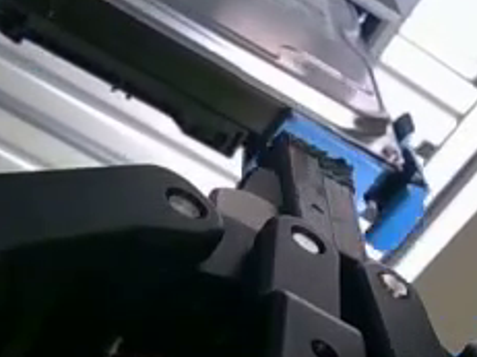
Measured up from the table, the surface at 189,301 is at twenty-four centimetres.
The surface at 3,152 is zero centimetres above the table.
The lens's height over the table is thirty-two centimetres.
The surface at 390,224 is sixteen centimetres above the table.
